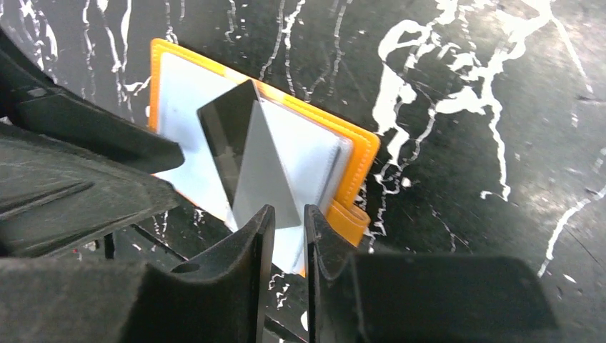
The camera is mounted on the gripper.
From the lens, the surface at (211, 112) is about 0.189 m away.
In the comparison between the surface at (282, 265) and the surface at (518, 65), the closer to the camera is the surface at (518, 65).
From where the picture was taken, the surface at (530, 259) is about 0.139 m away.
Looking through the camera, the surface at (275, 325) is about 0.241 m away.
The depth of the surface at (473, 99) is 0.131 m.
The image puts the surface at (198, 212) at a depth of 0.241 m.
